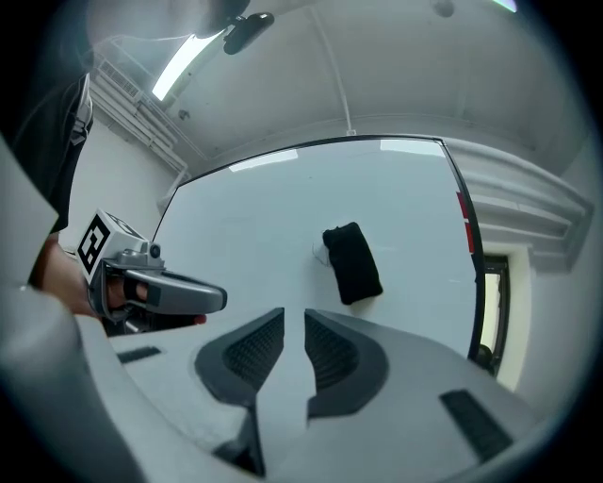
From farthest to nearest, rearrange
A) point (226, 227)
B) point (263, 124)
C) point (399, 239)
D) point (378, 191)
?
point (263, 124)
point (226, 227)
point (378, 191)
point (399, 239)

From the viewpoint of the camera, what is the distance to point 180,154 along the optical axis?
73.08 inches

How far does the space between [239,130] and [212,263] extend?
7.543 ft

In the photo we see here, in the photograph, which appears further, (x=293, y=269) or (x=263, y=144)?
(x=263, y=144)

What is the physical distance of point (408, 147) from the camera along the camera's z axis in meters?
0.28

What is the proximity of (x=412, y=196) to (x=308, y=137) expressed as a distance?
1.75 meters

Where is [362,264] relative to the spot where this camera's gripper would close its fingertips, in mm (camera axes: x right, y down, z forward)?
(92, -20, 76)

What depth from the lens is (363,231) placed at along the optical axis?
0.25m

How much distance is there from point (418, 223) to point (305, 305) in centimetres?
25.3

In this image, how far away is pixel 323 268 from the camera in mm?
249

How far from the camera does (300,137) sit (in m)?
1.59

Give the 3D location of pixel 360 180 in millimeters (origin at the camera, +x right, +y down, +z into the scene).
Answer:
(138, -135, 296)

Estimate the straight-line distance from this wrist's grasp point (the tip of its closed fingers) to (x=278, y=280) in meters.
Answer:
0.17

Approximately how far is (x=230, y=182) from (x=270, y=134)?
72.50 inches

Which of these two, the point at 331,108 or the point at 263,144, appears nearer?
the point at 331,108

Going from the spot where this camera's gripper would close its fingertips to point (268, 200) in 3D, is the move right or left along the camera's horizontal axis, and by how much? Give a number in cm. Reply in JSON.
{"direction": "left", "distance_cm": 7.6}

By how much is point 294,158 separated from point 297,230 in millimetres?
259

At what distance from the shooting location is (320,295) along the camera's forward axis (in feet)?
0.76

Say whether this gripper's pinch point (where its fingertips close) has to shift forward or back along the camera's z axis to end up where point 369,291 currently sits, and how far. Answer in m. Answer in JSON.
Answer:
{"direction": "forward", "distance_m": 0.067}

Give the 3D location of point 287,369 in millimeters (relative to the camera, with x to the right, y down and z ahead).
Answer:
(-20, 220, 194)

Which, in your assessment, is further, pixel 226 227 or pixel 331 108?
pixel 331 108

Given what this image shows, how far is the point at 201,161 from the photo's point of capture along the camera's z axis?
7.369ft

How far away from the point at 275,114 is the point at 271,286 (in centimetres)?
213.8

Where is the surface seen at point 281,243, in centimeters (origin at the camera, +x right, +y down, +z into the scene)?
(-3.9, 0.8, 30.3)

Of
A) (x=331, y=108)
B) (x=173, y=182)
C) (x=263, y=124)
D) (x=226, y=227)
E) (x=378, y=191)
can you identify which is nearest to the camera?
(x=378, y=191)

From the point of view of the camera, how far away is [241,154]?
1940 mm

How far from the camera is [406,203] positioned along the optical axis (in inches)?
9.36
